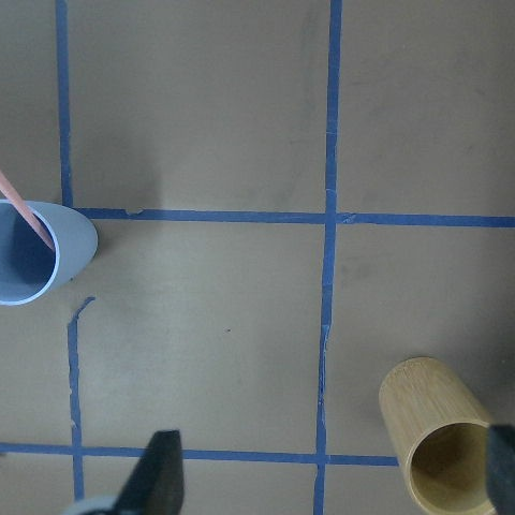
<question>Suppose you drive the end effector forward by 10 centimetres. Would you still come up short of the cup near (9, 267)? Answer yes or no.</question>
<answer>yes</answer>
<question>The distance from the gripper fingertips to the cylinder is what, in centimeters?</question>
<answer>22.5 centimetres</answer>
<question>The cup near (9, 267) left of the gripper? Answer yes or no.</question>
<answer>yes</answer>
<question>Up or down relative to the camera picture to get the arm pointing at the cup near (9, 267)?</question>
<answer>up</answer>
